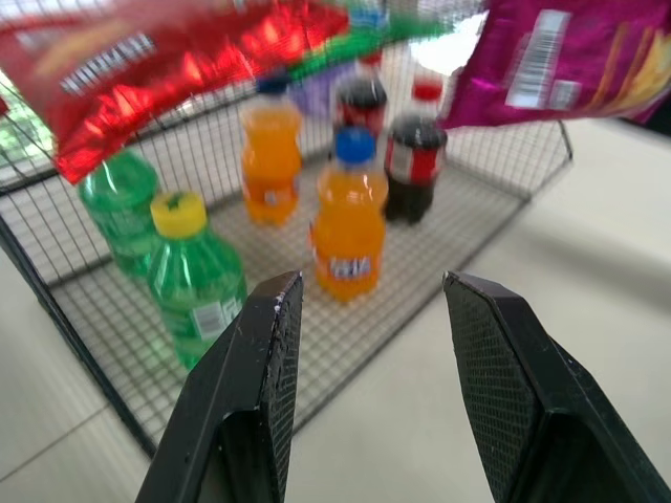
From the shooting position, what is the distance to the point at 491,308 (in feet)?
0.25

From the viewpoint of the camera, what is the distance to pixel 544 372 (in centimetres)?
6.3

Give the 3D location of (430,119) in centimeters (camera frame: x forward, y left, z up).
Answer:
(39.3, -8.8, 12.5)

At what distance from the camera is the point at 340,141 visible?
29.3cm

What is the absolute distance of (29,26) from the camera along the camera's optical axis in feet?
0.74

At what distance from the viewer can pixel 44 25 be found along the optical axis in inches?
8.94

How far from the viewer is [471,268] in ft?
1.37

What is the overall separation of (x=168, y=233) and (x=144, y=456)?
0.16 m

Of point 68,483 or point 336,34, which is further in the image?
point 68,483

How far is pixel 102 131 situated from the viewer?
0.17 metres

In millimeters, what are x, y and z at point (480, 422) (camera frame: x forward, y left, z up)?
(80, -28, -33)

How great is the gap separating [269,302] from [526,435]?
4.7cm

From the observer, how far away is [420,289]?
15.61 inches

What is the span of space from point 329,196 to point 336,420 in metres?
0.16

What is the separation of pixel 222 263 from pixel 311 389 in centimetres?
12.6

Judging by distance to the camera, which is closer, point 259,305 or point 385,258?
point 259,305

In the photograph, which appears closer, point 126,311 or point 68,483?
point 68,483

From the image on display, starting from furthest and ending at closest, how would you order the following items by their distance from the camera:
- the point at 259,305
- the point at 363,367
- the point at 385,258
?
the point at 385,258, the point at 363,367, the point at 259,305

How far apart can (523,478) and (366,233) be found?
0.27 m

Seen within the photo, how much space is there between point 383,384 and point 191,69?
252 mm

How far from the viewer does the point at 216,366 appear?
0.07m

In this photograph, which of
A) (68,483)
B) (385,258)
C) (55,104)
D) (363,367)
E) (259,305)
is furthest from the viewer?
(385,258)

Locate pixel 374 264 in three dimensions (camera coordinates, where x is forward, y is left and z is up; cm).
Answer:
(36.0, -3.3, -1.1)
